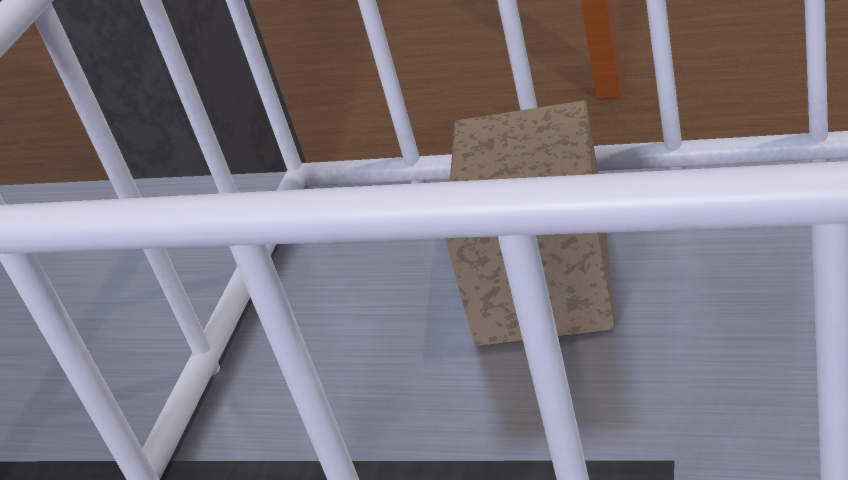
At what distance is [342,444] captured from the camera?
0.24 meters

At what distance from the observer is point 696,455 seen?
31.9 cm

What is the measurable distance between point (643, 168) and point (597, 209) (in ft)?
0.81

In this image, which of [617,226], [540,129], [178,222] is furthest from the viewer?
[540,129]

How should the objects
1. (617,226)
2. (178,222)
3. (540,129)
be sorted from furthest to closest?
(540,129), (178,222), (617,226)

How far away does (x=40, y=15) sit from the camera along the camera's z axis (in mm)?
310

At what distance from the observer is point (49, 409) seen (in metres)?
0.40

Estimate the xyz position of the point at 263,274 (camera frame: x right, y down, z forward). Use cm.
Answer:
(-2.8, 0.6, 20.8)

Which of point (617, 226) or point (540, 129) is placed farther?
point (540, 129)

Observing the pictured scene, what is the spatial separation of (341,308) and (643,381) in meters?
0.11

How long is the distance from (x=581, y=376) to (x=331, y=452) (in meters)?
0.13

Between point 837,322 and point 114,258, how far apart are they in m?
0.33

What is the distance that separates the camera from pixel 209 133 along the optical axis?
1.283 ft

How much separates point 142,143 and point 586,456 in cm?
139.0

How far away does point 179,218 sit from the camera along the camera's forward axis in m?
0.20

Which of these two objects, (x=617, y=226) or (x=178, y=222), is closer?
(x=617, y=226)

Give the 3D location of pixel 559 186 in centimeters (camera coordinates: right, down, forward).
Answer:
(2.1, -0.8, 18.2)

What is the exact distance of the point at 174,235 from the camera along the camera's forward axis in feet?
0.67

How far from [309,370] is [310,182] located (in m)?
0.24

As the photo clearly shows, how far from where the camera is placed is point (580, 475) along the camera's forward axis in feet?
0.73

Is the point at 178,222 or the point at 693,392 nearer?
the point at 178,222

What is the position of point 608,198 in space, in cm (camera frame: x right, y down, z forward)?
(2.8, -0.6, 17.9)

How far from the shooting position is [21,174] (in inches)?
91.27
